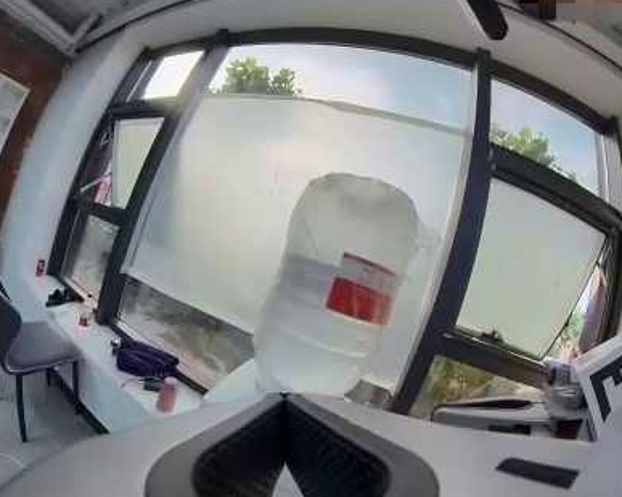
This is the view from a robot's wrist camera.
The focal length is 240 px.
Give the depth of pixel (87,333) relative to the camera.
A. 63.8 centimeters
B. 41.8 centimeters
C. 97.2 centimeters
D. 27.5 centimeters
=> C.
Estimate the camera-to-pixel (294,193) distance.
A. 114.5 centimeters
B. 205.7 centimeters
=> A.
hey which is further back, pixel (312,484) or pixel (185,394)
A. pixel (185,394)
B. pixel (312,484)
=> A.
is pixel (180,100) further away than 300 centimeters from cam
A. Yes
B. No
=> B.
